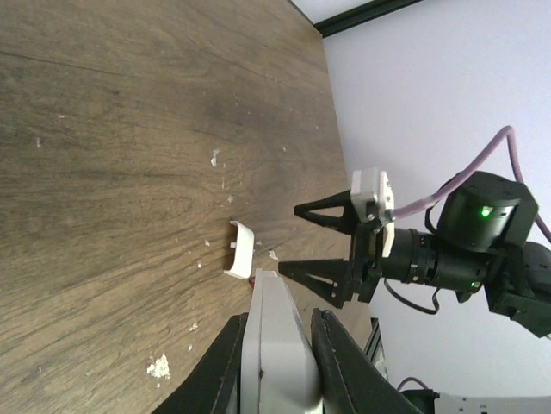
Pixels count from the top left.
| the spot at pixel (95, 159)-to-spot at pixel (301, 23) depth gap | 0.432 meters. |
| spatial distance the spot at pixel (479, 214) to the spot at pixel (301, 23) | 0.536 meters. |
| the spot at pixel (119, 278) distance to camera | 0.230 meters. |
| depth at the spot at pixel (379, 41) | 0.765 meters. |
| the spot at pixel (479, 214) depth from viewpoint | 0.293 meters. |
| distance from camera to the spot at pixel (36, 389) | 0.177 meters. |
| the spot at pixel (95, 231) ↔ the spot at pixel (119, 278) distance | 0.036 meters. |
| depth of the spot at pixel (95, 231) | 0.219 meters. |
